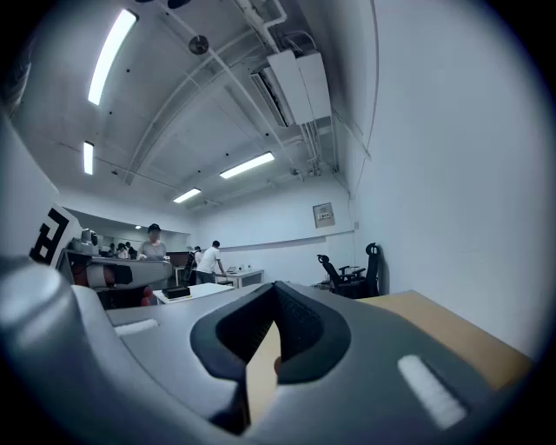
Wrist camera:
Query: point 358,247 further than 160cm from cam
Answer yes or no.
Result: yes
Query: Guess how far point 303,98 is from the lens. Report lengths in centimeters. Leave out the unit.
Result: 119.3
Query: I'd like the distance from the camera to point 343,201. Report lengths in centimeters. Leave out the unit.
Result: 285.9
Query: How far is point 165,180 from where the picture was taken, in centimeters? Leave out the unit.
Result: 311.2
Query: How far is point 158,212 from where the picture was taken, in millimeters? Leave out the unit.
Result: 3610
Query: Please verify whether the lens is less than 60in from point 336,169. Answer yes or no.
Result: no
